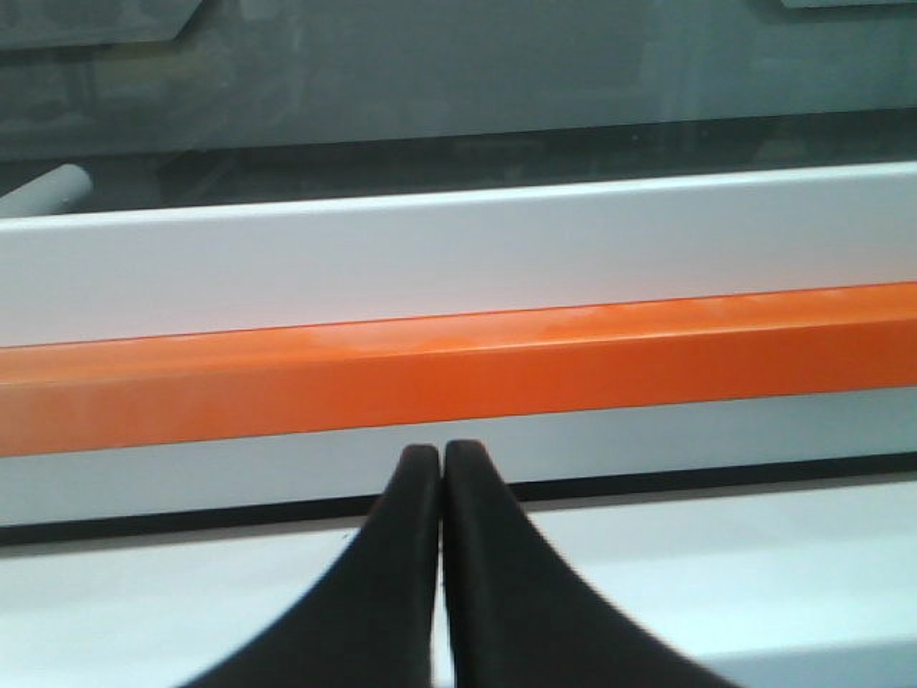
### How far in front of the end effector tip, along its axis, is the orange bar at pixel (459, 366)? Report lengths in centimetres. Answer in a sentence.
The gripper's remaining advance to be level with the orange bar at pixel (459, 366) is 7.2 centimetres.

